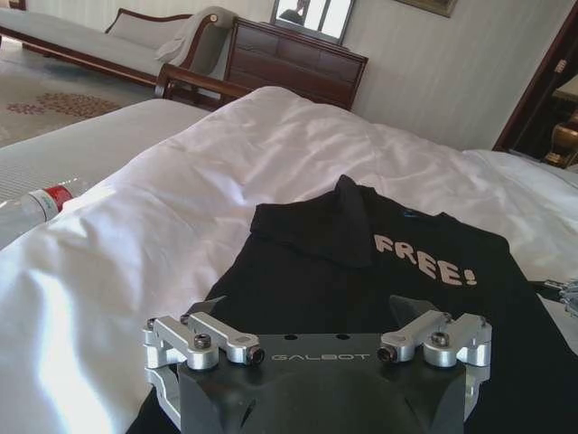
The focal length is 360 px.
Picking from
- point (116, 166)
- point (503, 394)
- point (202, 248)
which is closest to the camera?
point (503, 394)

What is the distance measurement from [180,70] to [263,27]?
1.50 metres

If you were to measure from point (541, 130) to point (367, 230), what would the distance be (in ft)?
11.88

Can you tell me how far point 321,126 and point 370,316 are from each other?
930mm

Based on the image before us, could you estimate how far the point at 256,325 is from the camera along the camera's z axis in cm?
35.0

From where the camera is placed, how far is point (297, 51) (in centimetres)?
296.4

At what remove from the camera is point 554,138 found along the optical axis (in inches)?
92.53

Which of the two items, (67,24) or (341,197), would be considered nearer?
(341,197)

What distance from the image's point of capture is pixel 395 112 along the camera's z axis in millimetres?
3559

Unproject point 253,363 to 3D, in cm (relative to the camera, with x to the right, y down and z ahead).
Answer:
(-1.4, 5.2, 13.2)

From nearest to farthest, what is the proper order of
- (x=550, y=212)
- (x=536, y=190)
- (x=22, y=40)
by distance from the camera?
1. (x=550, y=212)
2. (x=536, y=190)
3. (x=22, y=40)

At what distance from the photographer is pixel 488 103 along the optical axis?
3.44 meters

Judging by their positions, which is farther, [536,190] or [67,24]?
[67,24]

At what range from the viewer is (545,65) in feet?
10.30

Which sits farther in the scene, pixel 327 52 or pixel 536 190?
pixel 327 52

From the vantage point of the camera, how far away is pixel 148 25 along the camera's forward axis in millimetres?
3289

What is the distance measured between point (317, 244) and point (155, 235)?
21.3 cm

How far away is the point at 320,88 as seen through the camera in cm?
307.1

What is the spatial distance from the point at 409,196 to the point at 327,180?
206 mm

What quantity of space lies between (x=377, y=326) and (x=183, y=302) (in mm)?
207

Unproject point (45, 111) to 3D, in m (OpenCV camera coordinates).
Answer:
(-1.588, -0.717, 2.296)

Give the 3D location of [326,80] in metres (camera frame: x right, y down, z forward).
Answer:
(0.311, -1.214, 3.039)

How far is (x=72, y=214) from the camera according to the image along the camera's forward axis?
37.9 centimetres
